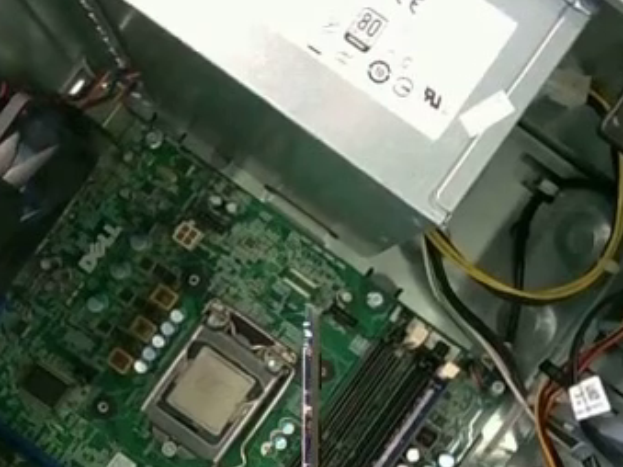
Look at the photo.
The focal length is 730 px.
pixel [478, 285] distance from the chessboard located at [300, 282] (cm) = chessboard not visible
